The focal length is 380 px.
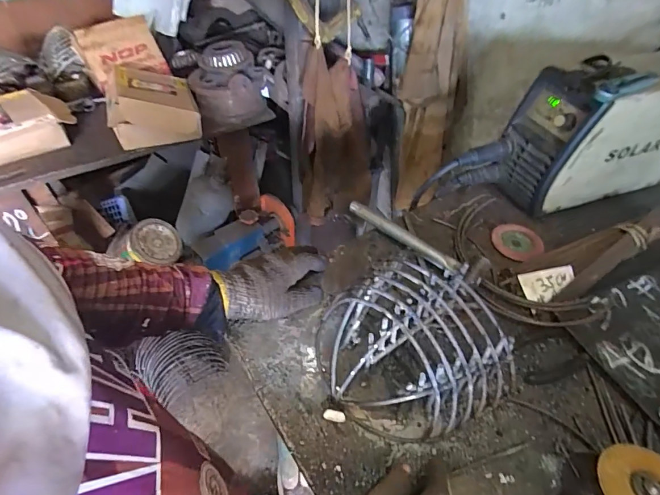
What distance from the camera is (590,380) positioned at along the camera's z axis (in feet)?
1.61

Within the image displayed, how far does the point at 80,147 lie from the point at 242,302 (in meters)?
0.85

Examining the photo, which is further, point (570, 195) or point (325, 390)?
point (570, 195)

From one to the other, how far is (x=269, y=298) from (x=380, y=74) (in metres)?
1.05

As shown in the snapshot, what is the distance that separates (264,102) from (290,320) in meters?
0.92

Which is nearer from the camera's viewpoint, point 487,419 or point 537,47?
point 487,419

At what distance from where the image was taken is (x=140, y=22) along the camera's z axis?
1174 millimetres

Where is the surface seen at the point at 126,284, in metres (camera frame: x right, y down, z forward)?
(-0.213, 0.038, 0.399)

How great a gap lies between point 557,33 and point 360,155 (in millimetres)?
555

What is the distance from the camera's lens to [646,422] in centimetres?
45.2

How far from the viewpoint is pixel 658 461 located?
13.57 inches

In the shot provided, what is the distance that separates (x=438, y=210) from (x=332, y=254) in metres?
0.23

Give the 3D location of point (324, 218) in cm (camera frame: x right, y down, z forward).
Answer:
(-1.8, -9.7, 126.2)

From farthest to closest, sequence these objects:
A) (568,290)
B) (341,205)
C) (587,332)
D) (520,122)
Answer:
(341,205), (520,122), (568,290), (587,332)

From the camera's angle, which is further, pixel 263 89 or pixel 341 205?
pixel 341 205

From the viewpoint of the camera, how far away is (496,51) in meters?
1.01

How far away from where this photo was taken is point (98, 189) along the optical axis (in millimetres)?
1771

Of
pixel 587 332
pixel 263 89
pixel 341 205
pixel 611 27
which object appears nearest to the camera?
pixel 587 332

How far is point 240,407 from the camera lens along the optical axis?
51.64 inches

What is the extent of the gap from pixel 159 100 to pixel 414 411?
39.44 inches

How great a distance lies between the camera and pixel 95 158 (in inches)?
39.50

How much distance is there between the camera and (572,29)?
866mm

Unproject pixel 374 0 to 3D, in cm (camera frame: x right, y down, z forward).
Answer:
(12.7, -70.2, 107.9)
